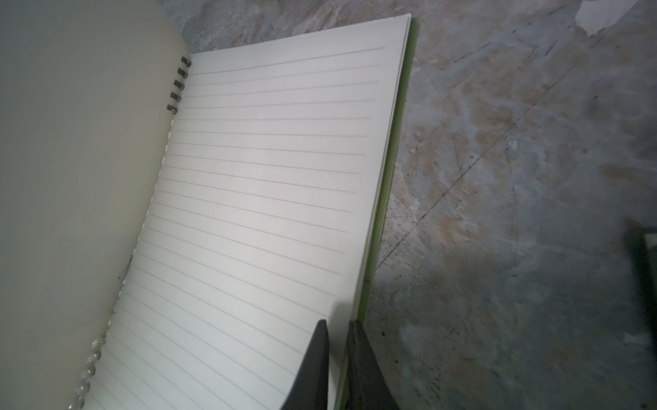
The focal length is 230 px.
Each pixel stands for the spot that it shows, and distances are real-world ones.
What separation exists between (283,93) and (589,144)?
147 millimetres

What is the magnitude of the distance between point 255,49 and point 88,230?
15.0 centimetres

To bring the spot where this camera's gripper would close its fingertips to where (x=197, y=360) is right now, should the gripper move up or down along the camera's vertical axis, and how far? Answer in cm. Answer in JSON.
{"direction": "down", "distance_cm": 3.1}

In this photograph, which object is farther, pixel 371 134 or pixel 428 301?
pixel 371 134

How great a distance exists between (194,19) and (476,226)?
275mm

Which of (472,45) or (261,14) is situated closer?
(472,45)

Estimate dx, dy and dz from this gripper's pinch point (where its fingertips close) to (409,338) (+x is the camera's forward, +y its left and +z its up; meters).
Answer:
(0.003, -0.031, -0.003)

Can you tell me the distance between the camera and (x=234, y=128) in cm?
15.3

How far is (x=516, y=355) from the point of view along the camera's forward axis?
0.084 m

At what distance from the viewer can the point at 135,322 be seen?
152 millimetres

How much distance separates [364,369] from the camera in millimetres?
68

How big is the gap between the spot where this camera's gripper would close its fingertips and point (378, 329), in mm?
21

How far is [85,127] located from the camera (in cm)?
12.8

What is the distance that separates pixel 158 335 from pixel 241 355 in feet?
0.213

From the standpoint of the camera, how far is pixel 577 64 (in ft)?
0.309

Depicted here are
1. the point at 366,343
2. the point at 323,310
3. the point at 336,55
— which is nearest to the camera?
the point at 366,343

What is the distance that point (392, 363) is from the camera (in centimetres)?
9.8

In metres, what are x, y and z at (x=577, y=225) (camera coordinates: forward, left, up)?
(0.085, -0.090, -0.008)

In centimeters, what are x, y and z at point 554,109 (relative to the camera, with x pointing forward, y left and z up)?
(9.4, -9.0, 3.6)

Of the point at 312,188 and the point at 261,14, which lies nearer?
the point at 312,188

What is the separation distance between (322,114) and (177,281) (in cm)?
13.2

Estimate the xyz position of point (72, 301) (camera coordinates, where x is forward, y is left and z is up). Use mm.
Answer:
(137, 155, -55)

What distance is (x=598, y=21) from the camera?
0.094 metres

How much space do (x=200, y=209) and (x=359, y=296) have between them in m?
0.114

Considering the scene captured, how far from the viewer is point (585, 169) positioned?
0.087 meters

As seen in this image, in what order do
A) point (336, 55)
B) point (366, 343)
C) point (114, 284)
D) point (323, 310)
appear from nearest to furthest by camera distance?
point (366, 343) → point (323, 310) → point (336, 55) → point (114, 284)

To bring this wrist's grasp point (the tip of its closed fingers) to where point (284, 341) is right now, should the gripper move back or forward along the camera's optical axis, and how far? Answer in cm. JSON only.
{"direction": "forward", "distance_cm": 1.8}
